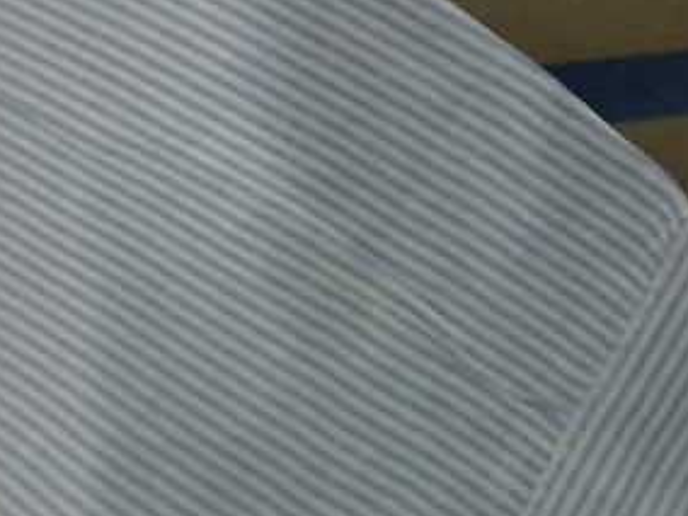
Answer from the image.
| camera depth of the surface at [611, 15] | 17 cm. |
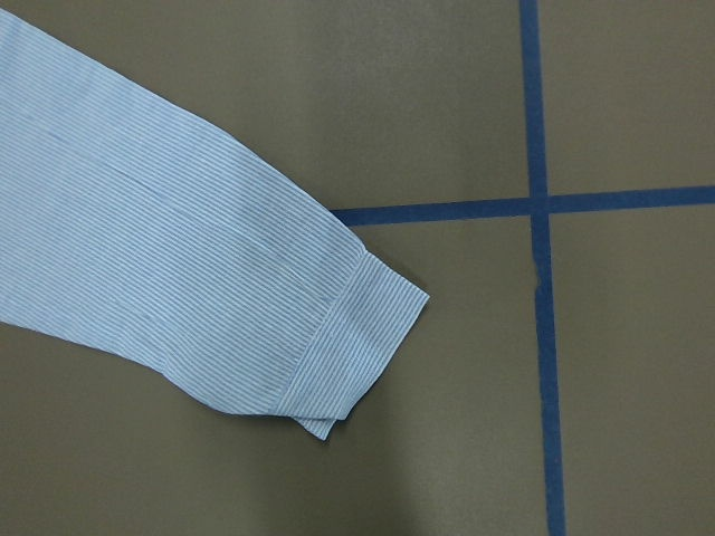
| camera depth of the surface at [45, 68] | 30 cm. |
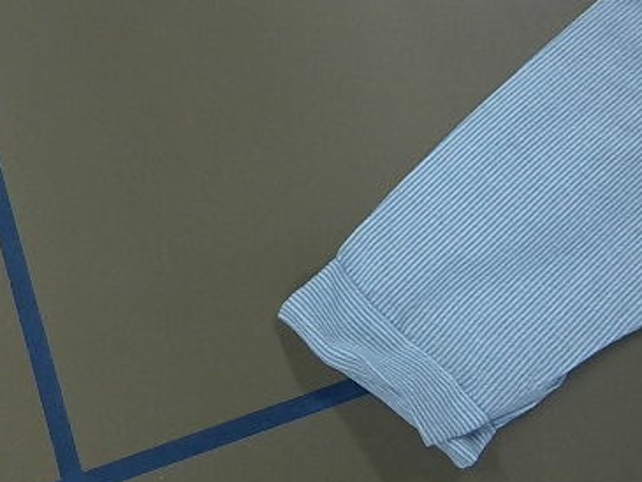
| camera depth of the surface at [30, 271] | 40 cm. |
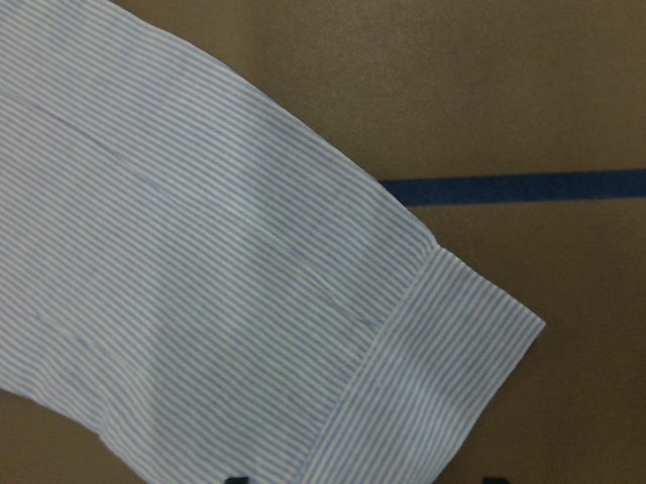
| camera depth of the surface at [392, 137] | 17 cm. |
